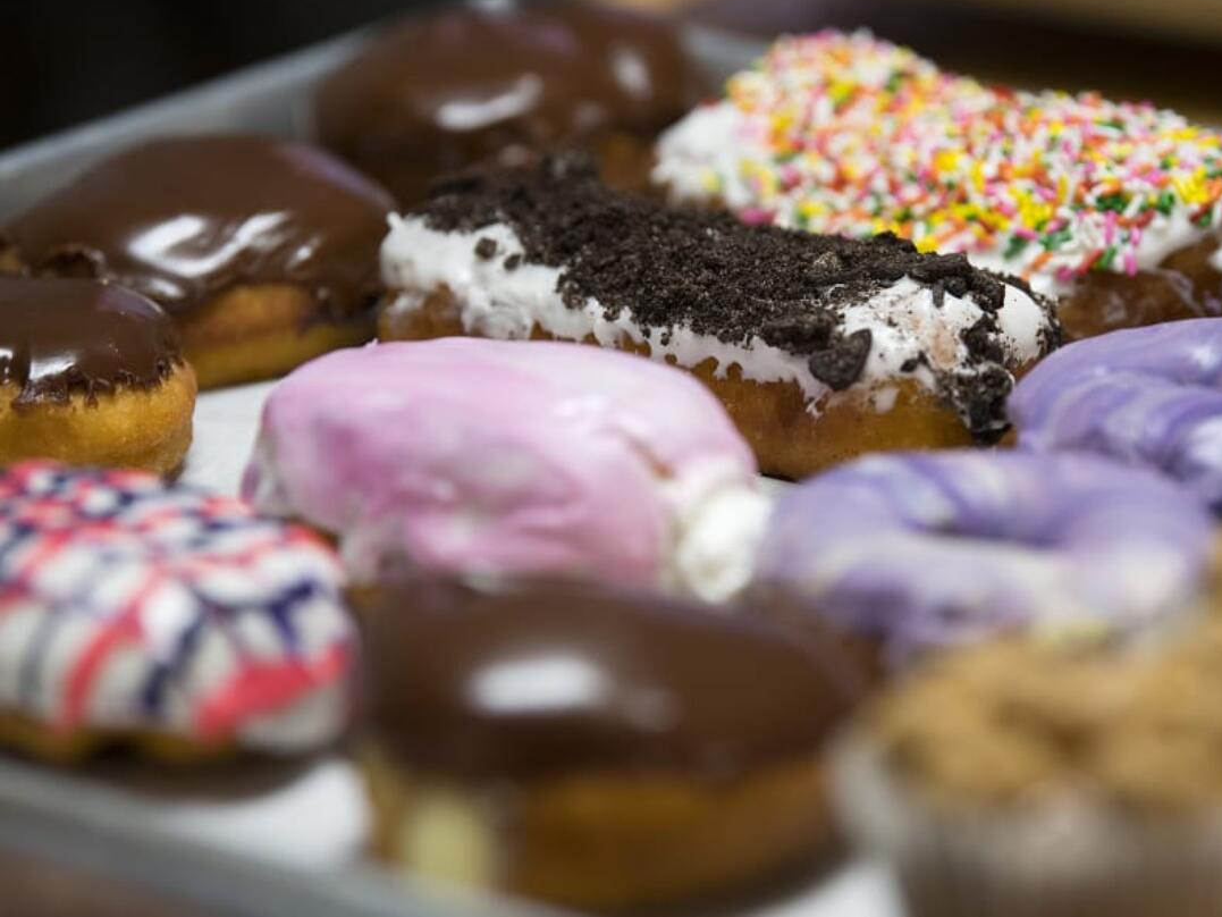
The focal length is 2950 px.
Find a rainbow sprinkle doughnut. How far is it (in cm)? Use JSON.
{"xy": [963, 161], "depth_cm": 63.5}
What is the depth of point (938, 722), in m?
0.407
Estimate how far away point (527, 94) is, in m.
0.696
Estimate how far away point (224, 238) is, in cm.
62.6
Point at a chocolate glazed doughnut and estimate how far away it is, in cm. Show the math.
Pixel: (592, 742)
Endpoints: (371, 713), (818, 771)
Apparent span = √((818 - 371)² + (771 - 713)²) = 451 px
True span ≈ 6.7 cm
Distance from the camera = focal length × true span / apparent span = 2950 × 6.7 / 451 = 43.8 cm
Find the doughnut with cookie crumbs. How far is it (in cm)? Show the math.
Pixel: (725, 310)
Endpoints: (392, 233), (1020, 371)
Apparent span = √((1020 - 392)² + (371 - 233)²) = 643 px
True span ≈ 12.5 cm
Distance from the camera = focal length × true span / apparent span = 2950 × 12.5 / 643 = 57.3 cm
